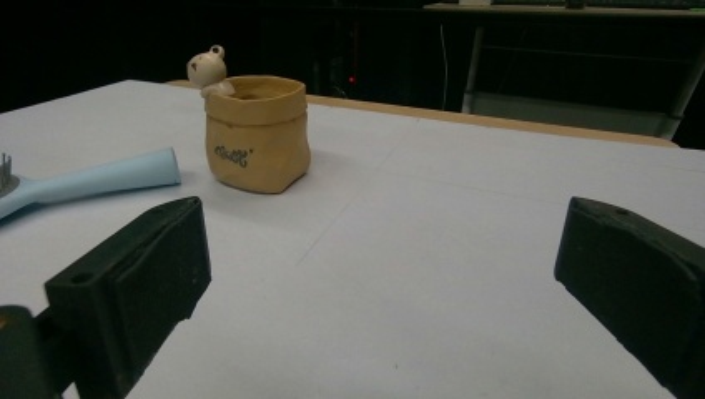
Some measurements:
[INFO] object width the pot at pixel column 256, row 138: 8 centimeters
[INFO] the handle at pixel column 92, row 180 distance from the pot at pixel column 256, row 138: 14 centimeters
